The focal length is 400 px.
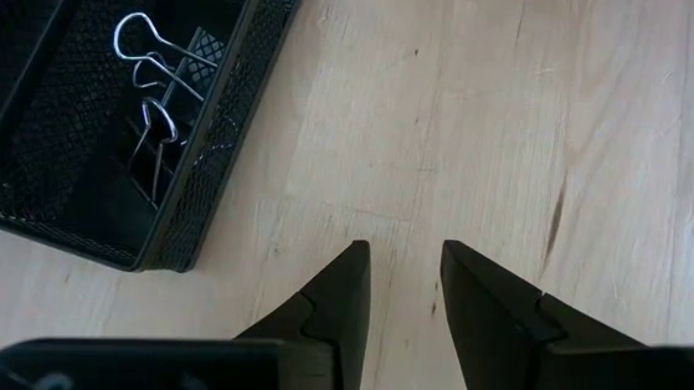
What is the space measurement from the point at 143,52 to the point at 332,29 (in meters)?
0.073

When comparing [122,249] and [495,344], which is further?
[122,249]

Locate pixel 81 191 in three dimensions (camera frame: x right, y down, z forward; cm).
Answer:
(-9.5, -0.1, 14.5)

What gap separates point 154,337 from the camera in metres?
0.137

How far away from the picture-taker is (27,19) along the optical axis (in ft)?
0.516

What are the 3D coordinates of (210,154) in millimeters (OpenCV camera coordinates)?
(-44, -13, 132)

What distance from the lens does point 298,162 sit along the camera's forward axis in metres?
0.148

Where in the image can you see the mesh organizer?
(225, 123)

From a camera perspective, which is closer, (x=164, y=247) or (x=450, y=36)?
(x=164, y=247)

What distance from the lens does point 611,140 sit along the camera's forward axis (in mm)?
148

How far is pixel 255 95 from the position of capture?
14.8 cm

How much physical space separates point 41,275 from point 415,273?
12.9 cm

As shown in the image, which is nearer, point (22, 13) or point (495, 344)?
point (495, 344)

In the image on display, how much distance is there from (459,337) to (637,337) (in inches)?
3.52

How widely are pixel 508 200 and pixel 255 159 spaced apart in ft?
0.307

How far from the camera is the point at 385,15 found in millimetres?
159

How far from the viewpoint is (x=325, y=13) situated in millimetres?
160

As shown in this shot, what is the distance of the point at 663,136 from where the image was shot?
0.148 meters
